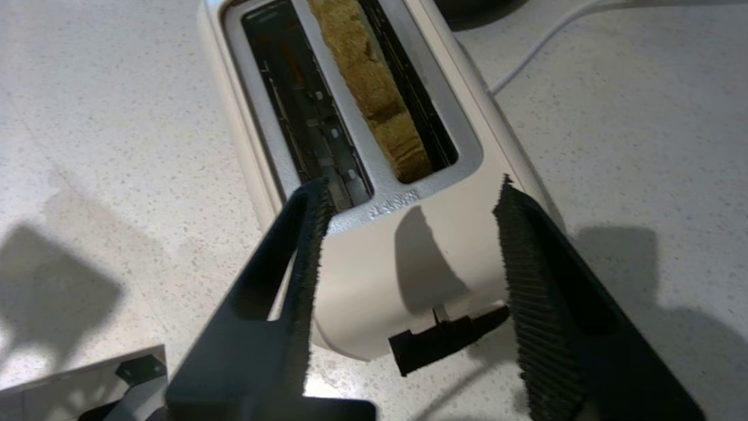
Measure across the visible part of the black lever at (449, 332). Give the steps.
True span ~ 1.9 cm
Edges: (438, 308), (458, 350)
Span in the image = sqrt((458 - 438)**2 + (350 - 308)**2) = 47 px
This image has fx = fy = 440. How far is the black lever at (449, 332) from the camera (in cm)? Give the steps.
Distance from the camera = focal length * true span / span in the image = 440 * 1.9 / 47 = 17.8 cm
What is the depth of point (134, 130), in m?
0.404
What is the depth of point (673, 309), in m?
0.325
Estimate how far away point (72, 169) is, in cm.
40.2
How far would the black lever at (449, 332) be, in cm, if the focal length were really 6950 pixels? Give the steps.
Distance from the camera = focal length * true span / span in the image = 6950 * 1.9 / 47 = 281.0 cm
